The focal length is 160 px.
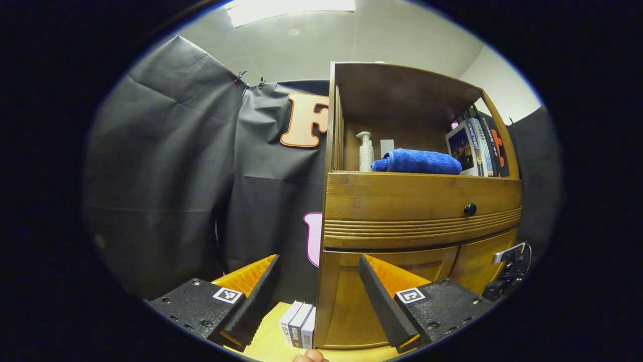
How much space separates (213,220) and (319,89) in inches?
33.71

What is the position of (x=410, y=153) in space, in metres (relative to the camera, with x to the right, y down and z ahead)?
(0.168, -0.065, 0.269)

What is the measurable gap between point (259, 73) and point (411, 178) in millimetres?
1118

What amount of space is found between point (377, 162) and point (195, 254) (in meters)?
0.572

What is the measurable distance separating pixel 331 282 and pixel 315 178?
1.428 feet

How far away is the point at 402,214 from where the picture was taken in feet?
0.759

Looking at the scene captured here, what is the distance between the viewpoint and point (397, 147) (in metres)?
0.606

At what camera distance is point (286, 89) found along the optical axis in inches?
27.58

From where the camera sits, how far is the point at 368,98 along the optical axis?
524mm

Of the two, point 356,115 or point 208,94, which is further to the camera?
point 356,115

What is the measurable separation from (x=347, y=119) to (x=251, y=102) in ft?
1.571

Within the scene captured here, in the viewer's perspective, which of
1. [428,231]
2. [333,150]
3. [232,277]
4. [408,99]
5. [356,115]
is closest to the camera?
[232,277]

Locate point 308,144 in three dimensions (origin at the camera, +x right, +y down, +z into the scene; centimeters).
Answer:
(-5.4, -18.3, 64.3)

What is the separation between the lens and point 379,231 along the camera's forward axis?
233 mm

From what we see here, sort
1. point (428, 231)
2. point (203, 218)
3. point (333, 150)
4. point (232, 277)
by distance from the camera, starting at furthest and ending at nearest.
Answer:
point (203, 218) → point (333, 150) → point (428, 231) → point (232, 277)

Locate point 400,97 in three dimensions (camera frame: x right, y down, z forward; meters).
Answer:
(0.294, -0.364, 0.472)

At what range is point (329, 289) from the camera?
0.783ft

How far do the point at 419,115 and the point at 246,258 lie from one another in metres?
0.962

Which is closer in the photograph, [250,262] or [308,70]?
[250,262]

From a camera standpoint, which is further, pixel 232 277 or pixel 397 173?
pixel 397 173

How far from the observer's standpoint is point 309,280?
0.564m

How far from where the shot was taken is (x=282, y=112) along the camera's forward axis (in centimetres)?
65.9

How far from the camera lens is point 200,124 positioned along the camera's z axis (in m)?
0.387
